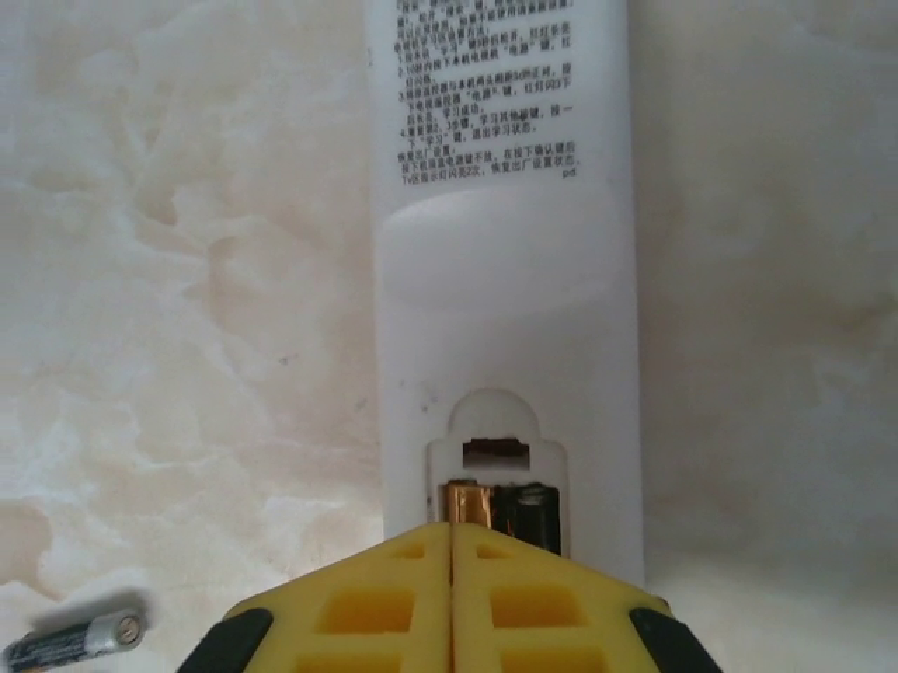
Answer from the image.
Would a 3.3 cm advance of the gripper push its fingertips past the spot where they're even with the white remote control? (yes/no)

Yes.

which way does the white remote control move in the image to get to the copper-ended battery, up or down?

down

